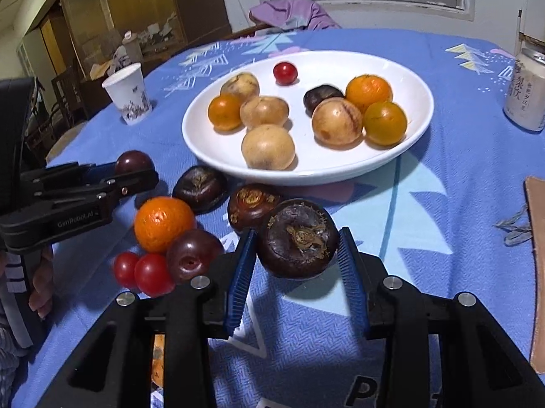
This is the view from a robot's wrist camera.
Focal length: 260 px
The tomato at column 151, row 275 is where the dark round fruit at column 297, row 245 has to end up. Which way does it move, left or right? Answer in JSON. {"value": "left"}
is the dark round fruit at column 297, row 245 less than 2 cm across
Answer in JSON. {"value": false}
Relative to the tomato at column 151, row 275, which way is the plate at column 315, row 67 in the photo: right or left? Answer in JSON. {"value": "right"}
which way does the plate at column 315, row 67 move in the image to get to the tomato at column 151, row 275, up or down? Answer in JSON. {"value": "down"}
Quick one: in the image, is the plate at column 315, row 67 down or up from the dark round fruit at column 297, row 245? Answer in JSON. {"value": "up"}
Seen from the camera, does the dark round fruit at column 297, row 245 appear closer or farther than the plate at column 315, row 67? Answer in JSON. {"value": "closer"}
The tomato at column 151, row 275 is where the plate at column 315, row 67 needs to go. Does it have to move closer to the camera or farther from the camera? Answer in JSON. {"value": "closer"}
